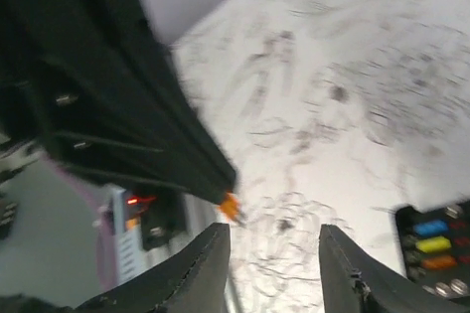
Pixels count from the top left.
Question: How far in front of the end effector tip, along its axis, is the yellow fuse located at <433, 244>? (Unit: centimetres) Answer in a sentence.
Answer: Measured along the approach axis, the fingertips are short of the yellow fuse located at <433, 244> by 6 centimetres.

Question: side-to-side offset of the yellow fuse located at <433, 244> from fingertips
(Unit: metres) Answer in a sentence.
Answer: Lining my fingers up with the yellow fuse located at <433, 244> takes a sideways move of 0.11 metres right.

